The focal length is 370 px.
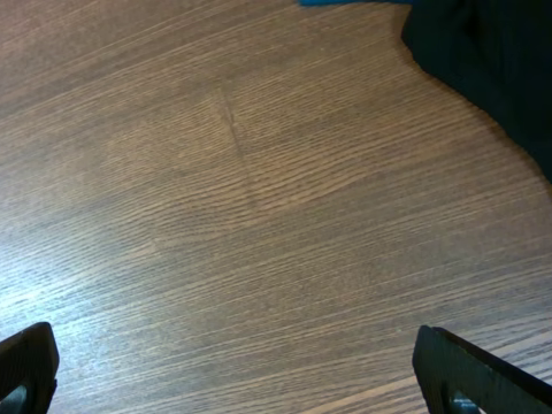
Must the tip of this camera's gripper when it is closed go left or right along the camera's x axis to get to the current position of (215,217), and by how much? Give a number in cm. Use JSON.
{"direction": "left", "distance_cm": 3.3}

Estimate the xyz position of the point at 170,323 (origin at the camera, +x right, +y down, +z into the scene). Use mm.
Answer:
(-69, 76, 239)

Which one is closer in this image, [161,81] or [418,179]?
[418,179]

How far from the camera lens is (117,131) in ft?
0.874

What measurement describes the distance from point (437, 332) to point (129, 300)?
0.681ft

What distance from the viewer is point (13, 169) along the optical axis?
26.7 centimetres

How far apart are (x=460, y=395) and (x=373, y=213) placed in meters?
0.166

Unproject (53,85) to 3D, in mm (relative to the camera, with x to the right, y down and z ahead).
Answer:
(-175, -96, 278)

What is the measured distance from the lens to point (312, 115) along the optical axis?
25.7 cm

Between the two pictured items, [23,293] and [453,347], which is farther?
[23,293]

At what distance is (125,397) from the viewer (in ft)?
0.763

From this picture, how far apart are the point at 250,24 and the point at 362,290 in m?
0.203

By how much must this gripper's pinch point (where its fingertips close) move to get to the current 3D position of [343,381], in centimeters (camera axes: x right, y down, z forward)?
(4.8, 7.0, 13.2)

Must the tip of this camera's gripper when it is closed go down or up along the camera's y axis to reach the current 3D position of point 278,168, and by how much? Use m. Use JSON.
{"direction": "up", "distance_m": 0.061}

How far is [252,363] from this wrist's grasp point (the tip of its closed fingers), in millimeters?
151

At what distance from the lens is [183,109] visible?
26.6 cm

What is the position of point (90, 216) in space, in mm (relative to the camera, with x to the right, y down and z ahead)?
(-133, 7, 256)

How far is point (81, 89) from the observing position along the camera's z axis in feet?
0.903

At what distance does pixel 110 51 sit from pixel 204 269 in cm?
18.5

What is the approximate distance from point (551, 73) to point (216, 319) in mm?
248

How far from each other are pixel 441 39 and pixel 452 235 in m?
0.123

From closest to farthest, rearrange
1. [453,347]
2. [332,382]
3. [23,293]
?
1. [453,347]
2. [332,382]
3. [23,293]

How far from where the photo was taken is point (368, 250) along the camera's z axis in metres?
0.239

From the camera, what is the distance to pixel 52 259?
0.828 feet

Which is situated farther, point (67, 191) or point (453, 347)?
point (67, 191)

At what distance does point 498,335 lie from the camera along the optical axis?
0.740 feet

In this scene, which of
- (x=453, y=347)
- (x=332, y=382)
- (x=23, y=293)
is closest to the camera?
(x=453, y=347)
